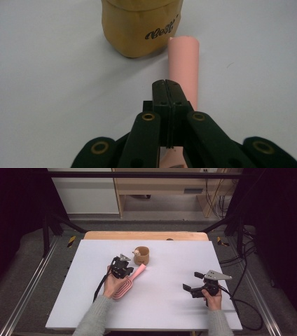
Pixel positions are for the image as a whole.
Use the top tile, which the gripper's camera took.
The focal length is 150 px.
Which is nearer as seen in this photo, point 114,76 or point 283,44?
point 114,76

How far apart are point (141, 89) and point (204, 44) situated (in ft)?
0.32

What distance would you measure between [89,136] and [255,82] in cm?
17.5

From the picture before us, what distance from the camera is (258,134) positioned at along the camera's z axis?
13.8cm

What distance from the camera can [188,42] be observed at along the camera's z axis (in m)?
0.14

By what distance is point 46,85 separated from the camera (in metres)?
0.15

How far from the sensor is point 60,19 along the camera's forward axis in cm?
19.1

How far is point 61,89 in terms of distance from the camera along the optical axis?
0.492 ft

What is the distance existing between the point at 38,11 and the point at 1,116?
0.14 meters

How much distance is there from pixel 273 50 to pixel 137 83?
0.17 metres

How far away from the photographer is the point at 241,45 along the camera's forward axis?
184mm

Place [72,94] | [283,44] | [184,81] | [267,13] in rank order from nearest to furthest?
[184,81] < [72,94] < [283,44] < [267,13]

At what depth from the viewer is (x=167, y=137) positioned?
7.2cm

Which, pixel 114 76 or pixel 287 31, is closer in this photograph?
pixel 114 76

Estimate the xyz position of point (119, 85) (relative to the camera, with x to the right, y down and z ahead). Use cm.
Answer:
(-3.0, 0.2, 15.4)

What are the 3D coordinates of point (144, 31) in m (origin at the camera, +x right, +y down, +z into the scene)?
(-0.004, -0.047, 0.134)

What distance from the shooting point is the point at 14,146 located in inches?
4.97
